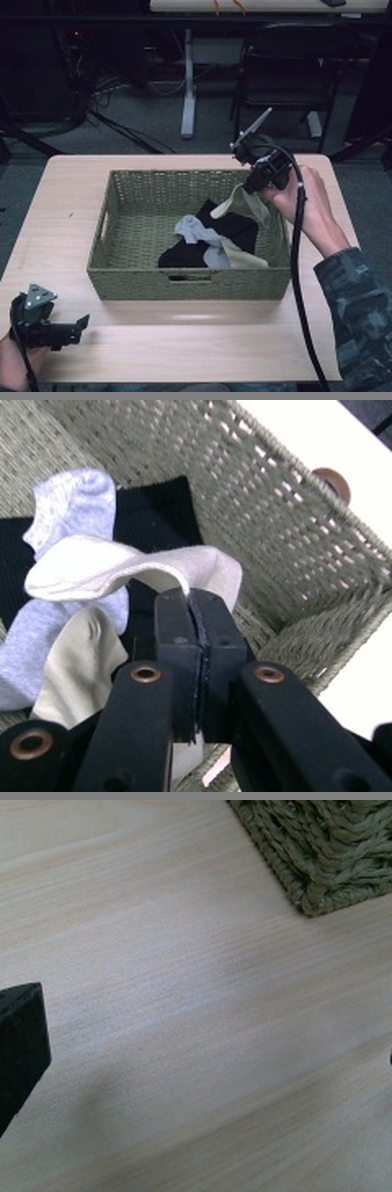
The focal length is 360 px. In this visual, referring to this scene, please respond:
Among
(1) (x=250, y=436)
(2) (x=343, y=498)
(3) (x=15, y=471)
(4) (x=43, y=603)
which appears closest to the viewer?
(1) (x=250, y=436)

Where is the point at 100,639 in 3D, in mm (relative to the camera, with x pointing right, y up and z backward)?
(-66, -30, -239)

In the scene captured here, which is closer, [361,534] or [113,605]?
[361,534]

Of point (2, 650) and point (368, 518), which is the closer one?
point (2, 650)

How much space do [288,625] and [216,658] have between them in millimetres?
239

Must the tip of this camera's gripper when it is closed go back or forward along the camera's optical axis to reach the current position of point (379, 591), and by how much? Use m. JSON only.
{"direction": "forward", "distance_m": 0.115}

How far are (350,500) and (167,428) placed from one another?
0.20 m

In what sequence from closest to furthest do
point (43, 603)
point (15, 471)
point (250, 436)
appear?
point (250, 436), point (43, 603), point (15, 471)

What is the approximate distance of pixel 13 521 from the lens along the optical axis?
26.9cm

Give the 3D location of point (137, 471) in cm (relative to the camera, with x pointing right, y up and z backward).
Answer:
(-5.2, 11.1, -31.1)

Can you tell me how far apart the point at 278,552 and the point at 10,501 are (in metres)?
0.23

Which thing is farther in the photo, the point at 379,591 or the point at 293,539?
the point at 293,539

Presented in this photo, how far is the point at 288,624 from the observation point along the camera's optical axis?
1.019 ft

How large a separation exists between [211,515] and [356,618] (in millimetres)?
151

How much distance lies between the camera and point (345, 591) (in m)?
0.26

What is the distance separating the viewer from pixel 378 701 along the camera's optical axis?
33.7 cm

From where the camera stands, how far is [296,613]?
31.4 cm

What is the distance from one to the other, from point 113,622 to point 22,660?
0.07 m

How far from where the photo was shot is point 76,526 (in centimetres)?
27.5

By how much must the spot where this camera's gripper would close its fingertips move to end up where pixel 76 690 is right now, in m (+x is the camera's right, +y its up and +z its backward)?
(-0.073, -0.054, -0.108)

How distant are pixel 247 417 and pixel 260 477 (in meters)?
0.04

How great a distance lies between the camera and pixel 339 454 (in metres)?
0.37

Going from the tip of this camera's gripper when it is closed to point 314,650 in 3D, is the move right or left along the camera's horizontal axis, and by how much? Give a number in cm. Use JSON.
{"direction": "right", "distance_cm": 7.8}

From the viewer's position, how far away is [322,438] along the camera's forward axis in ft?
1.20

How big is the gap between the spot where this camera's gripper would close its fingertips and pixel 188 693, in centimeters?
3.4

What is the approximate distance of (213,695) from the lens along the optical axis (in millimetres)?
83

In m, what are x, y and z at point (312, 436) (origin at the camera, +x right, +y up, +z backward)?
(0.113, 0.157, -0.363)
